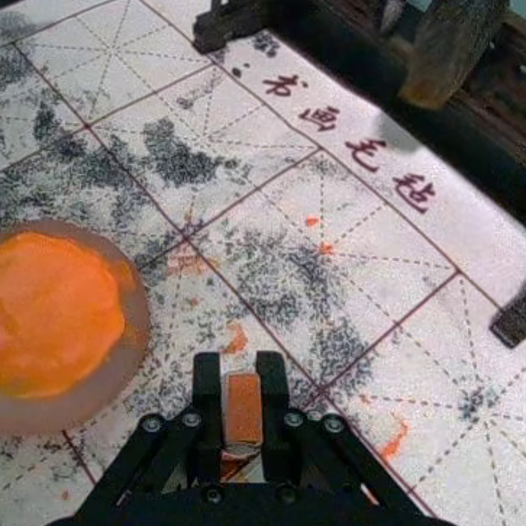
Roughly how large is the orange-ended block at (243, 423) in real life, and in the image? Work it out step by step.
Physical size ≈ 2.0 cm
Endpoints: (243, 373), (243, 455)
Apparent size = 455 - 373 = 82 px
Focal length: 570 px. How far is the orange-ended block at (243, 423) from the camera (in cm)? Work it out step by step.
Distance = focal length · physical size / apparent size = 570 · 2.0 / 82 = 13.9 cm
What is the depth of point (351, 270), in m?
0.287
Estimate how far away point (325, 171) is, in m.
0.324
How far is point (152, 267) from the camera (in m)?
0.288
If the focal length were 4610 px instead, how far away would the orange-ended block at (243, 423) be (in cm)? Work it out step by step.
Distance = focal length · physical size / apparent size = 4610 · 2.0 / 82 = 112.4 cm
